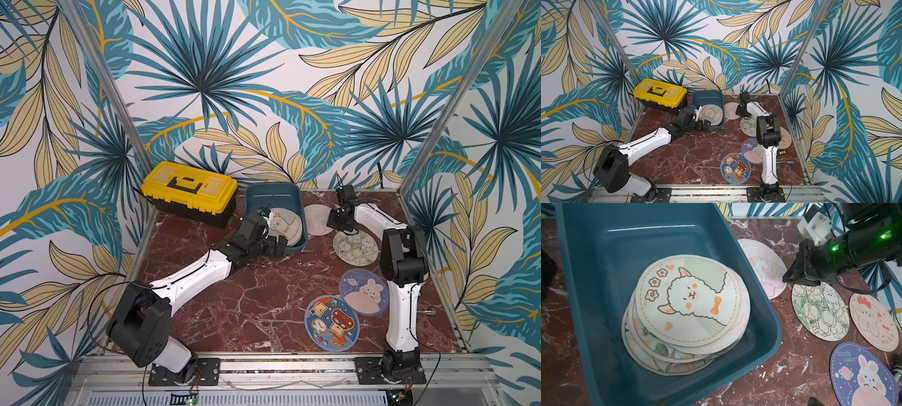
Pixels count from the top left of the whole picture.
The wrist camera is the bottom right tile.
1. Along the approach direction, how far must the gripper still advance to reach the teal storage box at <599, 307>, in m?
about 0.129 m
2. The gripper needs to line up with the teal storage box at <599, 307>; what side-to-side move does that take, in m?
left by 0.196 m
